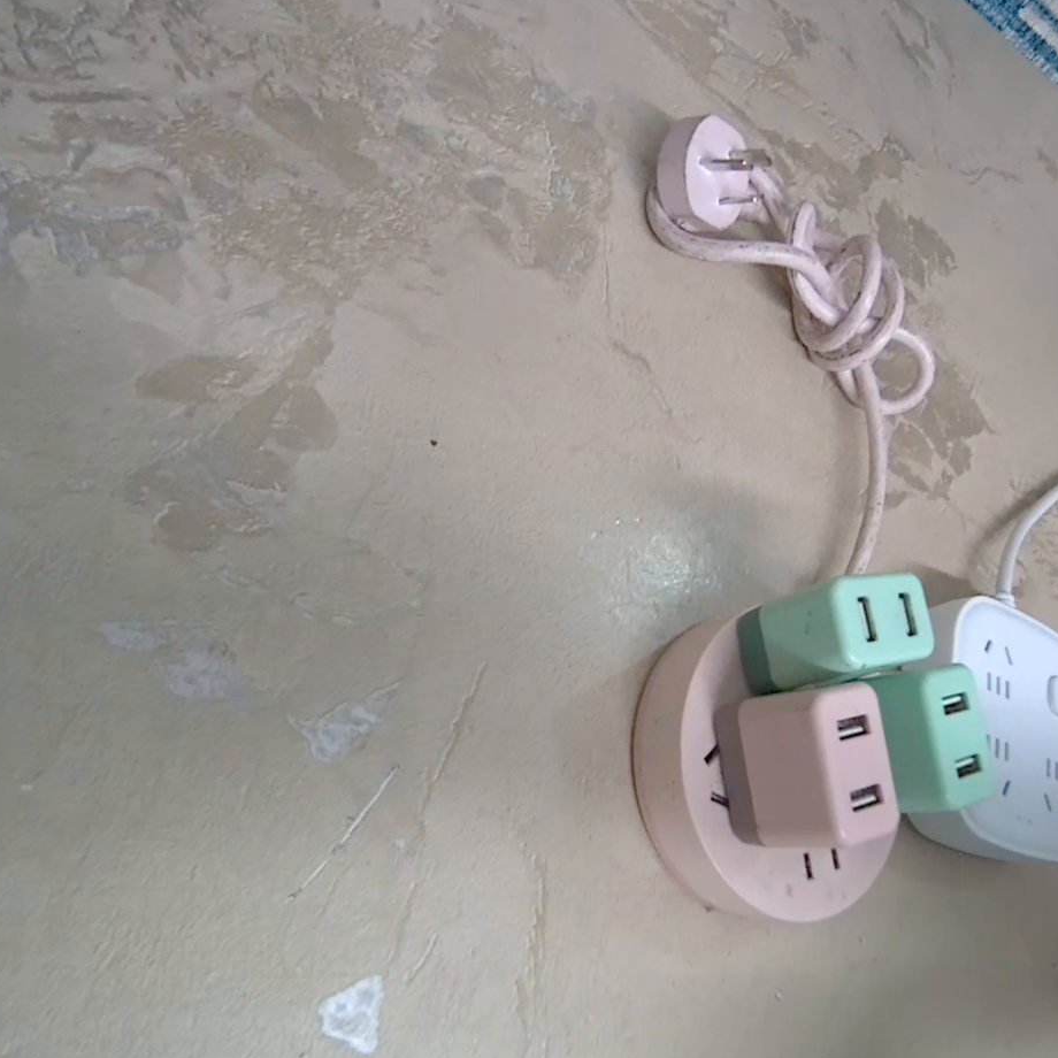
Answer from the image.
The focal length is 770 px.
[request] Under the rule 'ignore the plug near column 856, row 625 unless it is the nearer of it and the white power strip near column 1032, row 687 to the lens', is the plug ignored?
[reply] No
[request] After the wrist spins the camera 180 degrees about its viewing axis, where does the plug appear, right or left?
[reply] Left
[request] If the photo is flipped horizontally, on which side of the white power strip would the plug appear: left or right?
[reply] Right
[request] If the image were mistakenly rotated 180 degrees, which side of centre would the white power strip land on, left or right?
[reply] Left
